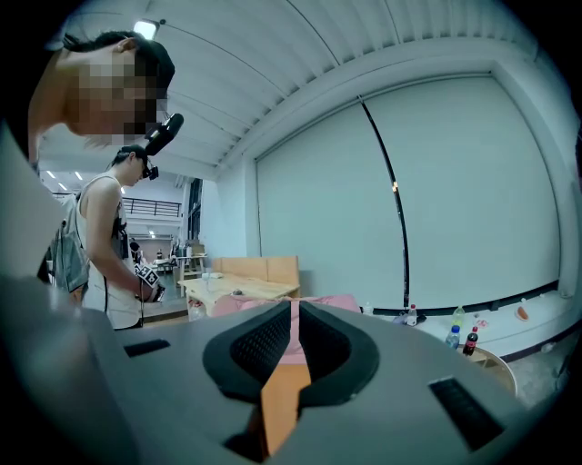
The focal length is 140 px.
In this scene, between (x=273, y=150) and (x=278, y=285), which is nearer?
(x=278, y=285)

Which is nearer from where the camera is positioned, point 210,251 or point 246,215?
point 246,215

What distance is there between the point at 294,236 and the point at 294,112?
1515 mm

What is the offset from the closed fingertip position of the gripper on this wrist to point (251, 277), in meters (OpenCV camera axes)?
(-0.514, 0.511, 1.567)

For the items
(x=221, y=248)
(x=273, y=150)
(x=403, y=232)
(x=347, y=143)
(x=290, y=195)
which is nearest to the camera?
(x=403, y=232)

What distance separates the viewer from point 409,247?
0.87 meters

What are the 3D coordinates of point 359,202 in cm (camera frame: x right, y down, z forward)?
(60.8, -28.5, 113.8)

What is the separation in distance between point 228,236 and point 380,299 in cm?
226.8

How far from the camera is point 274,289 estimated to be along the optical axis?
1.14 metres

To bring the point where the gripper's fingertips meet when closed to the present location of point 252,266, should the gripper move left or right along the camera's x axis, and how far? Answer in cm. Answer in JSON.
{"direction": "left", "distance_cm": 49.7}

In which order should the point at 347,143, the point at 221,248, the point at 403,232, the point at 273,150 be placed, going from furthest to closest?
the point at 221,248 > the point at 273,150 > the point at 347,143 > the point at 403,232

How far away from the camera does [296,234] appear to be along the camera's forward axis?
158.3 cm

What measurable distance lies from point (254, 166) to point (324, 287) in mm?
2101

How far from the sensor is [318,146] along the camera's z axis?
55.22 inches

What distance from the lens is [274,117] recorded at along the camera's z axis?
1.49 meters

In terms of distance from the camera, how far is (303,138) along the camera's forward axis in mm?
1539

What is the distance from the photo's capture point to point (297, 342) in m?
0.45

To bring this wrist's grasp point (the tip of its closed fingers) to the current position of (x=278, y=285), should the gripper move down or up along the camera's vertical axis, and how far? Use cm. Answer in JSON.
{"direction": "down", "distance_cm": 44.5}

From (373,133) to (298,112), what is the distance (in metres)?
0.90

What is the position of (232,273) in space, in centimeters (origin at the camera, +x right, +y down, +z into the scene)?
(-92.0, 62.1, 196.6)

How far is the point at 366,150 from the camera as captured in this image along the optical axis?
107.2 centimetres

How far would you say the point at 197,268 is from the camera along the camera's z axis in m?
2.62

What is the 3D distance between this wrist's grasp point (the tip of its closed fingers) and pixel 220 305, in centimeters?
62.4

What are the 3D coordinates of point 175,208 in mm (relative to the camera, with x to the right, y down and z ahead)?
(-4530, -982, 4305)

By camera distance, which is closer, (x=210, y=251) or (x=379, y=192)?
(x=379, y=192)

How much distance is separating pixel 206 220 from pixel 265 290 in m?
2.78

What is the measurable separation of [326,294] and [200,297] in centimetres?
115.8
